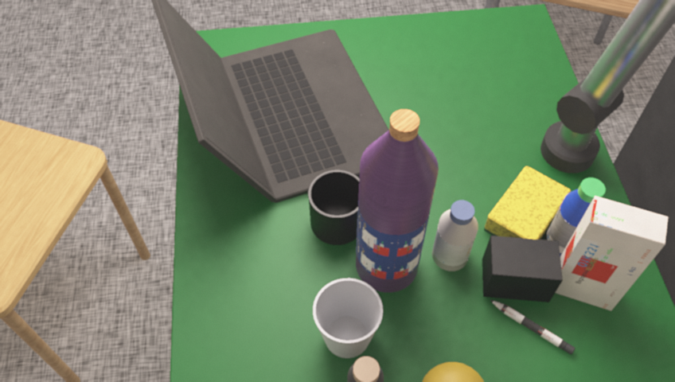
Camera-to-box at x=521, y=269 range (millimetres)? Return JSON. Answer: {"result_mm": 859}
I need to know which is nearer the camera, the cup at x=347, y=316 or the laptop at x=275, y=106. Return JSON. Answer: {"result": "cup"}
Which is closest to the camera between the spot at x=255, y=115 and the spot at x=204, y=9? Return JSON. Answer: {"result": "spot at x=255, y=115"}
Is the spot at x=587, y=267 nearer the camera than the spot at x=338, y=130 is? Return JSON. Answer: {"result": true}
